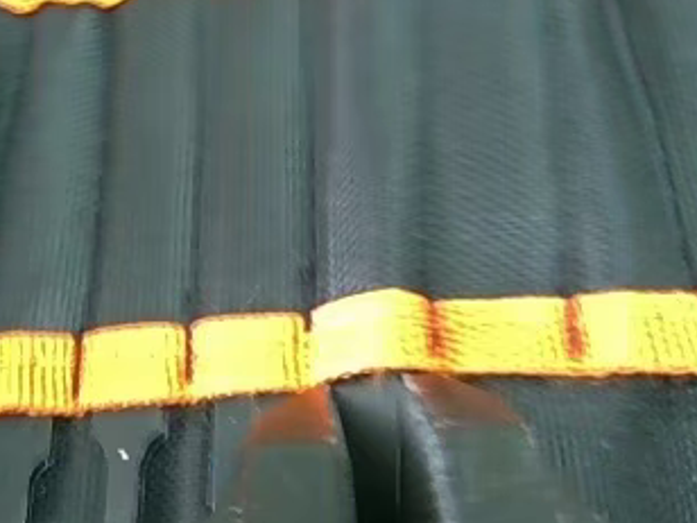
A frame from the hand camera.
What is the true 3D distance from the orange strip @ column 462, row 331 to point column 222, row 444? 30 mm
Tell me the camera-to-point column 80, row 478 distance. 102 mm
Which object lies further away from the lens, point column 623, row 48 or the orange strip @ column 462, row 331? Point column 623, row 48
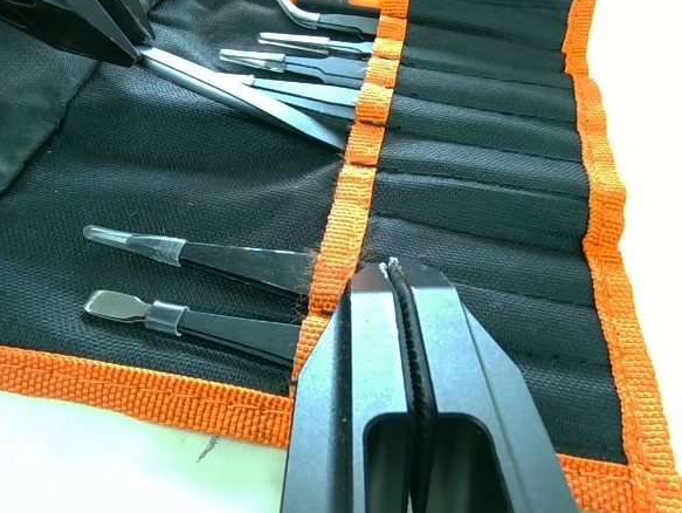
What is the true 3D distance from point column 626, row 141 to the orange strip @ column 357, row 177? 80 mm
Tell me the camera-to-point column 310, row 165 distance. 127 mm
